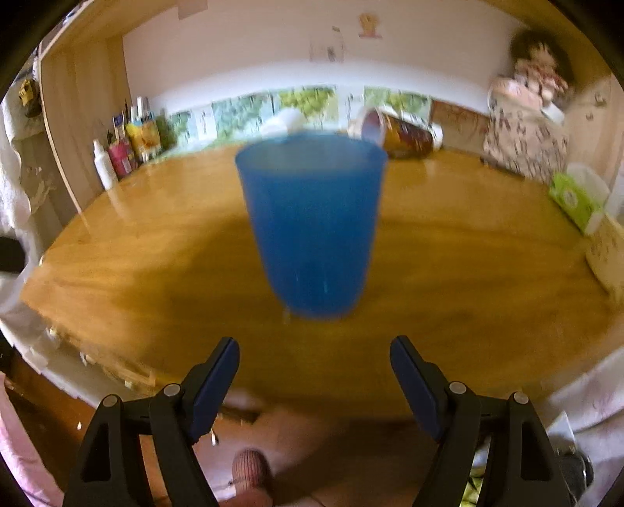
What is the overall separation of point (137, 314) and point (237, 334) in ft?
0.33

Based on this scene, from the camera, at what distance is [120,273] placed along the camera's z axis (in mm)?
198

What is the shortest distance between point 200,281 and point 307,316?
0.10 meters

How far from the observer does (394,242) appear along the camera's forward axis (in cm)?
21.0

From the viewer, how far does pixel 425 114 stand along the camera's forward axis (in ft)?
1.41

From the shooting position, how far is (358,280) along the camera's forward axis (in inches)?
5.48

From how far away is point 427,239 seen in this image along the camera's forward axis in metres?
0.21

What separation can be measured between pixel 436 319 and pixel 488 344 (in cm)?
4.7

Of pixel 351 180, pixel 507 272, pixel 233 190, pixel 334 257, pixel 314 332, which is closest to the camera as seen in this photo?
pixel 351 180

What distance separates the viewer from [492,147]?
40.1cm

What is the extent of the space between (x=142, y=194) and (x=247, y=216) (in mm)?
257

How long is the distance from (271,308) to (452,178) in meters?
0.34

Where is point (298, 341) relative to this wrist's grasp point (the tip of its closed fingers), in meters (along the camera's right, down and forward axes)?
(-0.012, 0.006, 0.021)

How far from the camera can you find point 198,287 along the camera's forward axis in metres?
0.18

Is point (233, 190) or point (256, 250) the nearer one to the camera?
point (256, 250)

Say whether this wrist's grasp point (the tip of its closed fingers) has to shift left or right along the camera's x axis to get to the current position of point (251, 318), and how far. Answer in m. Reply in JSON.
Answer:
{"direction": "left", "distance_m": 0.046}

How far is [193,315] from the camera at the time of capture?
0.17 meters

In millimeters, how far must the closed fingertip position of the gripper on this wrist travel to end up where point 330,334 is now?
26

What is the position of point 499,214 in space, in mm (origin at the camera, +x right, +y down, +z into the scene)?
(246, -81, 249)

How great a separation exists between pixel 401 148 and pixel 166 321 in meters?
0.37

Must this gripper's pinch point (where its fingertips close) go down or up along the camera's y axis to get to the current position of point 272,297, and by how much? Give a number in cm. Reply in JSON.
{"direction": "up", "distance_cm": 2.0}

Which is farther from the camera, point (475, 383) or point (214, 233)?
point (214, 233)

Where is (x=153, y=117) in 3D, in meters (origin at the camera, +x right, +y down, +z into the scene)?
(-0.420, -0.407, 0.418)

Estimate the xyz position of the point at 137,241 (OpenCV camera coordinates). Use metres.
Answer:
(-0.217, -0.041, 0.233)

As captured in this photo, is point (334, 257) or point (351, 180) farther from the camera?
point (334, 257)

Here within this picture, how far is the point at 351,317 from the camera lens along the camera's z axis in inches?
6.35

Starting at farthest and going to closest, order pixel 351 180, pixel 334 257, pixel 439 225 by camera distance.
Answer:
pixel 439 225 → pixel 334 257 → pixel 351 180
